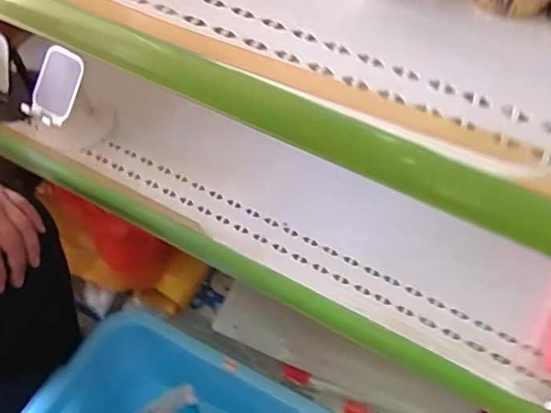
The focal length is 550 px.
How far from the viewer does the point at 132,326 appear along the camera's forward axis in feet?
2.499

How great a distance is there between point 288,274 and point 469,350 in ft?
0.646

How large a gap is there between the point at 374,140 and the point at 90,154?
1.440 ft

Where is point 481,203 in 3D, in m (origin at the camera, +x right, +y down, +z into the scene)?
(0.123, -0.002, 0.329)

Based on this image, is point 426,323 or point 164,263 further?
point 164,263

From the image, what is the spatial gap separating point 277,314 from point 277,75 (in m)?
0.527

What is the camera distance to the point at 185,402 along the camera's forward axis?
0.690 metres

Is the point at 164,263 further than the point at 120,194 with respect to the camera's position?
Yes

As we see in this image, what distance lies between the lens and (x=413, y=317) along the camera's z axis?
564 mm

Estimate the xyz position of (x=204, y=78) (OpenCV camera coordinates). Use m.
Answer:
(-0.049, -0.088, 0.374)

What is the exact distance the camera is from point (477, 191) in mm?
327

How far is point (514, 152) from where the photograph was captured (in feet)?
1.059

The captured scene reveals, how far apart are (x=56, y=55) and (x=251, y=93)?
373mm

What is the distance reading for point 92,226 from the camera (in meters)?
0.847

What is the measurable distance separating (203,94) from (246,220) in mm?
265

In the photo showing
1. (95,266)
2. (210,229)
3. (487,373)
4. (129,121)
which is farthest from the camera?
(95,266)

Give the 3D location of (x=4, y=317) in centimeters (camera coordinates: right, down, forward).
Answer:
(-37.1, 15.2, 73.7)

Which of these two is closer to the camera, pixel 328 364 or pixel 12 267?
pixel 12 267

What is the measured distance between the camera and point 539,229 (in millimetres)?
319

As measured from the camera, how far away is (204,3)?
401mm

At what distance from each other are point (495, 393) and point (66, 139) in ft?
1.869

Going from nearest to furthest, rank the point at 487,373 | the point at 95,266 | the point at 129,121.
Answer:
the point at 487,373 < the point at 129,121 < the point at 95,266

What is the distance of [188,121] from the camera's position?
28.71 inches
